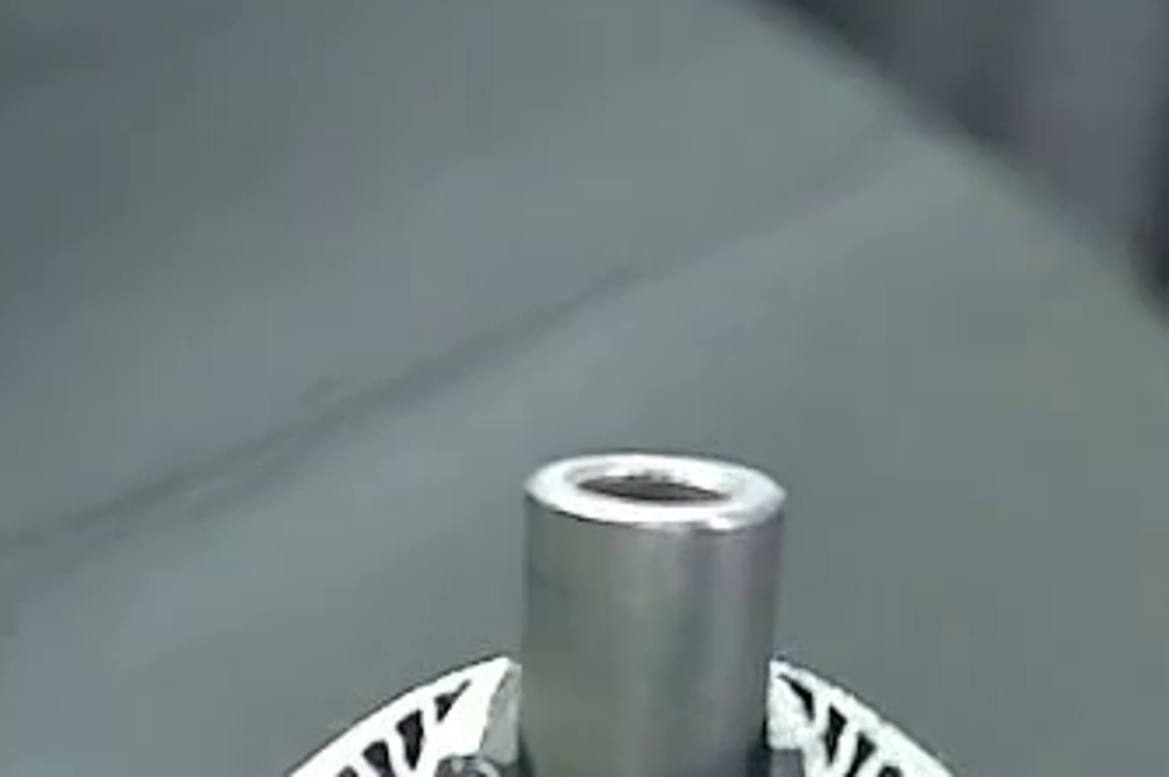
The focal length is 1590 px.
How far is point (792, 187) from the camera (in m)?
0.511
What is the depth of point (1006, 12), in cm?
65.5
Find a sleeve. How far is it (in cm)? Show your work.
Location: (659, 593)
Endpoints: (519, 710), (763, 730)
Apparent span = √((763 - 519)² + (730 - 710)²) = 245 px
Real span ≈ 1.9 cm
Depth = focal length × real span / apparent span = 1590 × 1.9 / 245 = 12.3 cm
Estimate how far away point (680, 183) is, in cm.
49.8
